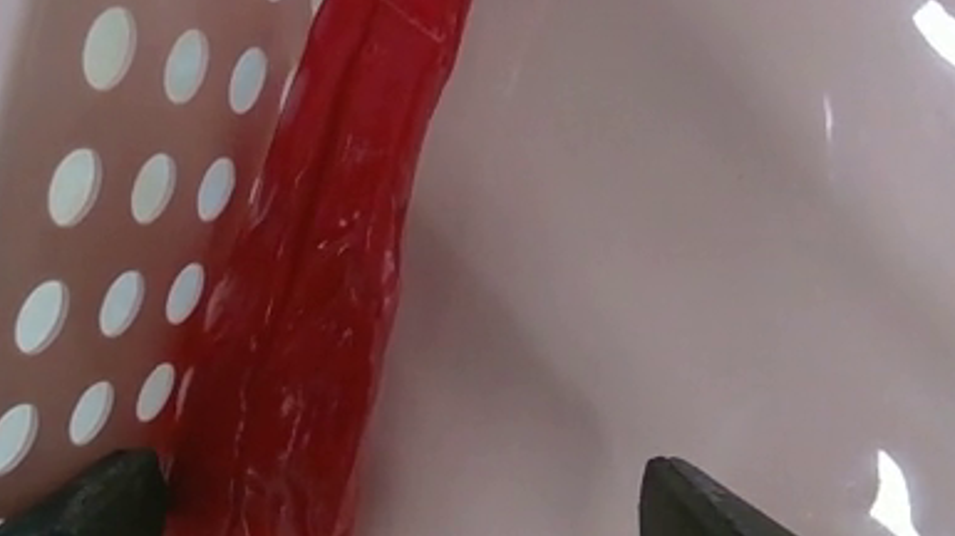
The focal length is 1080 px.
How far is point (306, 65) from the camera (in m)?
0.143
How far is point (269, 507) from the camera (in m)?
0.147
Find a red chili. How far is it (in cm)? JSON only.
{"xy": [291, 341], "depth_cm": 14.3}
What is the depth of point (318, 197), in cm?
14.0
